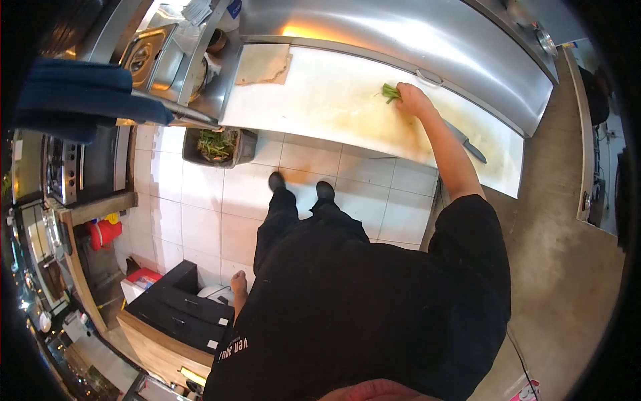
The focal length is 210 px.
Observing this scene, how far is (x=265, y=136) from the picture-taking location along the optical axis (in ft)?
4.243

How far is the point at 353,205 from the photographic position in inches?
55.23

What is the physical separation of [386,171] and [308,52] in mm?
1010

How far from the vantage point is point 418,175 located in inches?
48.79

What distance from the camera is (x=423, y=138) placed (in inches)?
21.10

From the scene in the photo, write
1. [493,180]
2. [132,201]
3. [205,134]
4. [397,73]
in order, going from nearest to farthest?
[397,73] < [493,180] < [205,134] < [132,201]

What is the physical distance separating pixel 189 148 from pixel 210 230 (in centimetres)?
70.8

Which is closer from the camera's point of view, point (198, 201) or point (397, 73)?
point (397, 73)

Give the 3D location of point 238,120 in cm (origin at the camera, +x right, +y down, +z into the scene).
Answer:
(-22.1, -22.7, 52.6)

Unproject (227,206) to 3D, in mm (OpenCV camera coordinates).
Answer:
(-624, 47, 1365)

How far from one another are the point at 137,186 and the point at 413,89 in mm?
2016

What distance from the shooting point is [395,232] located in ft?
4.775

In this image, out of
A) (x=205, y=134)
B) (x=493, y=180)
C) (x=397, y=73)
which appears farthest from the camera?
(x=205, y=134)

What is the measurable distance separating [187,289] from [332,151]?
139.4 cm

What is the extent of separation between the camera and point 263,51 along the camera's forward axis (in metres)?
0.480

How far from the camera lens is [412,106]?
435 mm

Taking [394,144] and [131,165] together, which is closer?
[394,144]

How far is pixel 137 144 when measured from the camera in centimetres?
122.1

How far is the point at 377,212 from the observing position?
1420mm

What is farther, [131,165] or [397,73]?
[131,165]

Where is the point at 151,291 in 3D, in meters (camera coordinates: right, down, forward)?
(-1.105, 0.616, 0.947)

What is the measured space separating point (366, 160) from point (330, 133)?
2.758ft

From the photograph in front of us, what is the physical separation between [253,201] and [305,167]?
408 millimetres
